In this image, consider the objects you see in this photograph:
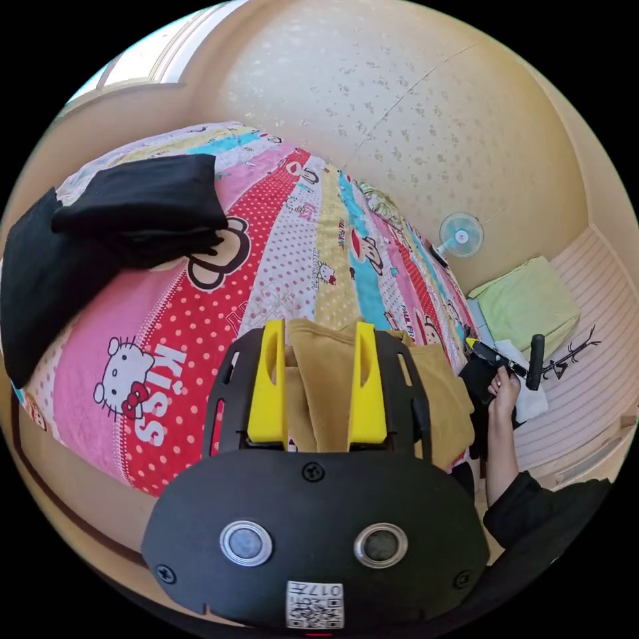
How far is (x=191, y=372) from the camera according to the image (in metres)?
0.181

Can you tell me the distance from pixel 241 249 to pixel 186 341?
7.94 inches

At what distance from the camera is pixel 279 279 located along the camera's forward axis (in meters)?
0.321

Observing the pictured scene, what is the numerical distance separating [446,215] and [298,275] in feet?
5.656

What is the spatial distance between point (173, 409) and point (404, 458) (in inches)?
8.47

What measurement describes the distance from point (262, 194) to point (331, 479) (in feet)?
1.997

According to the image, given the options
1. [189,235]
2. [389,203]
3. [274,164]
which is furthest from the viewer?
[389,203]

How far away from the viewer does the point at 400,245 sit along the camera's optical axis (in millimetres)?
912

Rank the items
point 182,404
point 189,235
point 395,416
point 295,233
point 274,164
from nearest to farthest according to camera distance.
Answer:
point 395,416 → point 182,404 → point 189,235 → point 295,233 → point 274,164

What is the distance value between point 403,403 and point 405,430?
0.041 feet

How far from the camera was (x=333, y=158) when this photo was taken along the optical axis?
1.055 metres

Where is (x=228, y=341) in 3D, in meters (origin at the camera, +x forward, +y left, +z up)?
(0.225, 0.122, -0.018)

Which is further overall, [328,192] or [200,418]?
[328,192]

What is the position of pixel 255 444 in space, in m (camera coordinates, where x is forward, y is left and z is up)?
(0.060, 0.025, -0.044)

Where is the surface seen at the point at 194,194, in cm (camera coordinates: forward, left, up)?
(22.8, 21.9, 22.6)

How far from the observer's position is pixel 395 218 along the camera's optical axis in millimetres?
1025

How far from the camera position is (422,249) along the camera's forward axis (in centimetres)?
119.1

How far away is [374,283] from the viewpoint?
0.542 meters

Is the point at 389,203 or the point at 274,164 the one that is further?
the point at 389,203

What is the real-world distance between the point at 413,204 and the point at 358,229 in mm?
1076

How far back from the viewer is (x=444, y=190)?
3.629ft

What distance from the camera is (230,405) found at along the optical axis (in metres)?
0.068

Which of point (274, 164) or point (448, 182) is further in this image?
point (448, 182)
